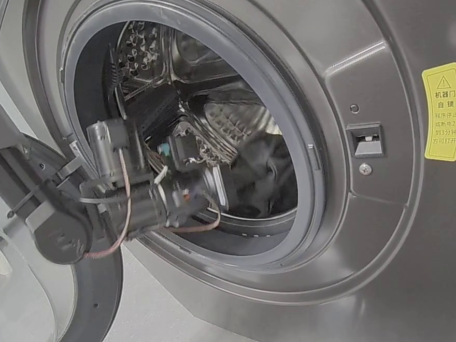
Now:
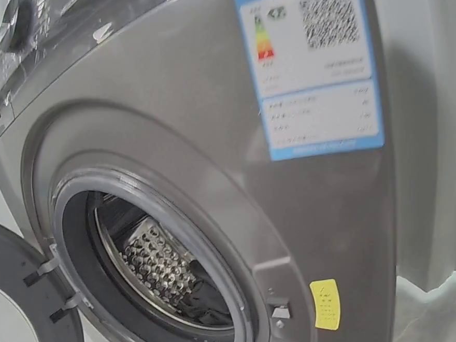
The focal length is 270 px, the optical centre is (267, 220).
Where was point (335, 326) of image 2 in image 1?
[453, 154]
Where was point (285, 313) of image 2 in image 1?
[375, 148]
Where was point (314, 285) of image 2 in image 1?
[429, 76]
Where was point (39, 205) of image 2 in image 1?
[50, 96]
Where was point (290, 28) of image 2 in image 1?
out of view
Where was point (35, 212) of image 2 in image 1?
[48, 107]
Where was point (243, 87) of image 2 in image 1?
out of view
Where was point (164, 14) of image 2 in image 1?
out of view
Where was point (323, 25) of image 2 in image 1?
out of view
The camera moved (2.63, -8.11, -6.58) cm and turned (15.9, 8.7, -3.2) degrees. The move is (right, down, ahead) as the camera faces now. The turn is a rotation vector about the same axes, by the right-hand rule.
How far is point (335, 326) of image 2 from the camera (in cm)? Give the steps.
Same point in image 1: (453, 154)
Lens distortion: too large to triangulate
Depth: about 21.7 cm
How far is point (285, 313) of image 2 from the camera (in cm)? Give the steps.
Same point in image 1: (375, 148)
Lens distortion: too large to triangulate
Depth: about 23.8 cm
